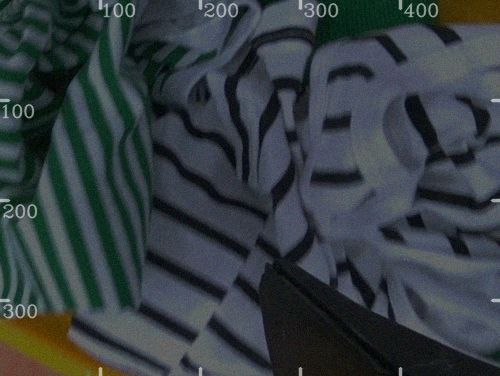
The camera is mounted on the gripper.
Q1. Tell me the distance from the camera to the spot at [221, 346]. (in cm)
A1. It's about 22.8cm away.

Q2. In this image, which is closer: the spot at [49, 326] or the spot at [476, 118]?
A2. The spot at [476, 118] sits closer.

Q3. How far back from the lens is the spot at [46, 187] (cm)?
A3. Depth: 19.3cm.

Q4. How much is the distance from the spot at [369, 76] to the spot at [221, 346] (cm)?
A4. Just about 10.7cm.

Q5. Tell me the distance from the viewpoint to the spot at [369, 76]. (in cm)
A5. It's 20.9cm away.

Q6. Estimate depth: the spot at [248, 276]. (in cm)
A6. I'd estimate 22.9cm.

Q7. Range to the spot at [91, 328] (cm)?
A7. Roughly 22.6cm.

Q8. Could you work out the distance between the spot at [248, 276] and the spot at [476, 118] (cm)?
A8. It's about 9.1cm.

